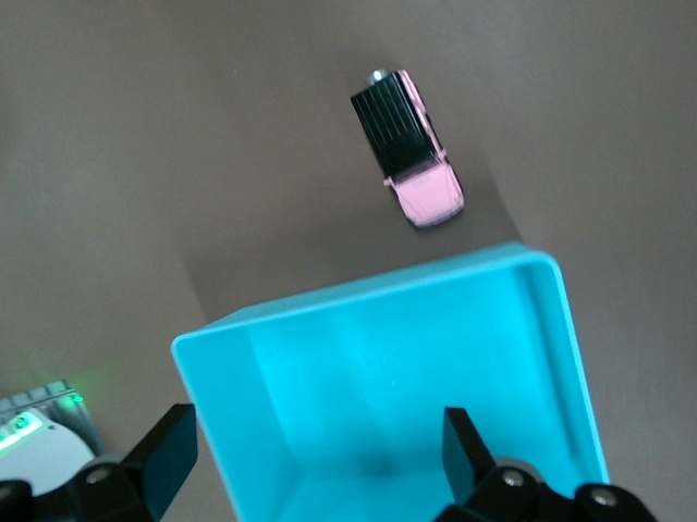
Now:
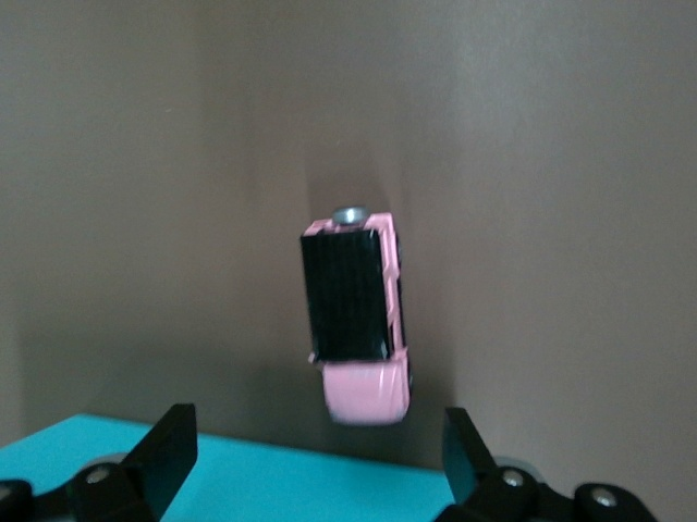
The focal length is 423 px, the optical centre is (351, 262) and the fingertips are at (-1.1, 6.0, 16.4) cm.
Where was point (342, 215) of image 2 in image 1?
[372, 77]
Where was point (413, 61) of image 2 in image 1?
out of view
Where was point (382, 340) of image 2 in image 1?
[426, 145]
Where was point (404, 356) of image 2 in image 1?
[445, 157]
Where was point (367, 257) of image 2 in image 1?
[397, 92]
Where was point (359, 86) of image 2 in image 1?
out of view
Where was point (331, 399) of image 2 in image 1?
[408, 209]
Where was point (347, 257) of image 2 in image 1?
[384, 97]
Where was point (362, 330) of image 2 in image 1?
[410, 141]
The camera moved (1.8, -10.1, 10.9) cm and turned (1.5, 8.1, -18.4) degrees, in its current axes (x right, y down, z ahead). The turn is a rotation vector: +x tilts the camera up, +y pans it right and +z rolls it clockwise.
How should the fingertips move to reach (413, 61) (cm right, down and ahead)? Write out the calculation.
Match in image 1: out of view, so can't triangulate
Depth: about 22.7 cm
Right of the camera = (x - centre x) * depth / focal length = (413 - 351) * 22.7 / 423 = 3.3 cm
Down from the camera = (y - centre y) * depth / focal length = (61 - 262) * 22.7 / 423 = -10.8 cm
Offset = (right, down, depth) - fingertips = (3.3, -10.8, 22.7) - (-1.1, 6.0, 16.4) = (4.4, -16.8, 6.3) cm
Between the fingers? no
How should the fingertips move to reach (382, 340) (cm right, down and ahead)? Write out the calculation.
Match in image 1: (426, 145)
Lens distortion: small
Without the rotation = (426, 145) rotated by (-1.5, -8.1, 18.4) degrees = (396, 178)
Shift in y = 178 - 340 = -162 px
Pixels from centre = 178 - 262 = -84 px
Depth = (focal length * move down - pixels from centre * move ahead) / shift = (423 * (-10.1) - (-84) * 10.9) / (-162) = (-4272.3 - (-915.6)) / (-162) = -3356.7 / (-162) = 20.7 cm
Right of the camera = (x - centre x) * depth / focal length = (382 - 351) * 20.7 / 423 = 1.5 cm
Down from the camera = (y - centre y) * depth / focal length = (340 - 262) * 20.7 / 423 = 3.8 cm
Offset = (right, down, depth) - fingertips = (1.5, 3.8, 20.7) - (-1.1, 6.0, 16.4) = (2.6, -2.2, 4.3) cm
Between the fingers? no
